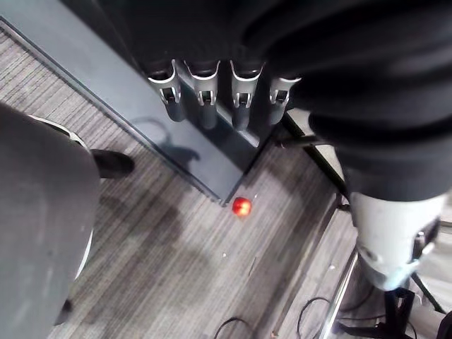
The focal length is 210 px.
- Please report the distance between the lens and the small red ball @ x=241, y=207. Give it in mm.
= 657
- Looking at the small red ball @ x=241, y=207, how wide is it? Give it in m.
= 0.061
